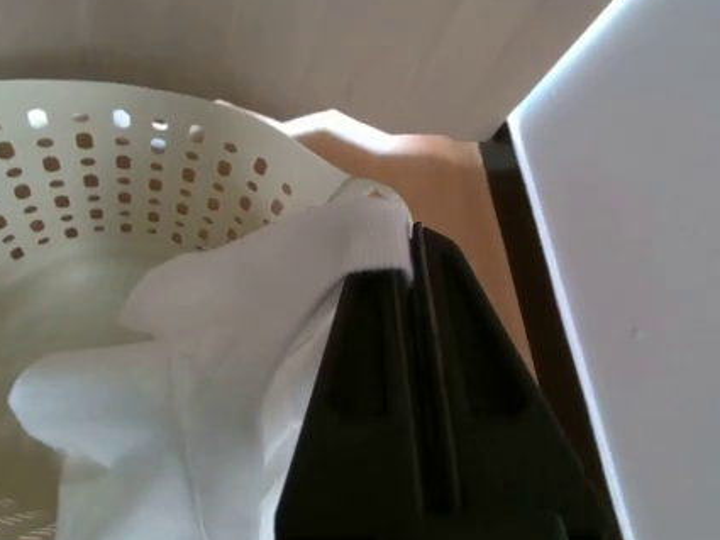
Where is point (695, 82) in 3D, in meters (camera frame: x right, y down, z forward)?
(0.379, -0.213, 0.623)

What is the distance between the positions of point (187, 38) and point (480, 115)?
0.48 m

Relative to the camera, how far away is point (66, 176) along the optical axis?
1.881ft

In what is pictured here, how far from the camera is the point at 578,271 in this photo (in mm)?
794

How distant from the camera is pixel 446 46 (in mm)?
787

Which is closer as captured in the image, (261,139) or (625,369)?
(261,139)

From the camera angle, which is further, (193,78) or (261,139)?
(193,78)

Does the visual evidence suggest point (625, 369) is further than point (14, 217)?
Yes

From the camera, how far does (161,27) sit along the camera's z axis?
28.17 inches

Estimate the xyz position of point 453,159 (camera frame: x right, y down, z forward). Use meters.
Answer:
(0.161, -0.196, 0.980)

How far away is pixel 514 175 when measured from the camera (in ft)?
3.07

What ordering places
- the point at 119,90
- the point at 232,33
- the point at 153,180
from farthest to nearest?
1. the point at 232,33
2. the point at 153,180
3. the point at 119,90

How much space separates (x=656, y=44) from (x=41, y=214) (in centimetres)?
74.2

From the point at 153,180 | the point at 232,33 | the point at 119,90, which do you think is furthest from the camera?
the point at 232,33

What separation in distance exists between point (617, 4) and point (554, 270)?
0.37 meters

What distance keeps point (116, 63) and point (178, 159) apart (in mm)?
297

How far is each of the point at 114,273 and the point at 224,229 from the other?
158 mm

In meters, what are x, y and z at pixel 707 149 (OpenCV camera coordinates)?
(0.382, -0.133, 0.609)

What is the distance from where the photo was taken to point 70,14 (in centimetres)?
69.0

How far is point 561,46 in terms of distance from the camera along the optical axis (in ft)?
2.62

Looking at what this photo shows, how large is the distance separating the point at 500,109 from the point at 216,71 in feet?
1.51

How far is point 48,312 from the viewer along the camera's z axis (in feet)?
2.07

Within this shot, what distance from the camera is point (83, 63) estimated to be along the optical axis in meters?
0.76
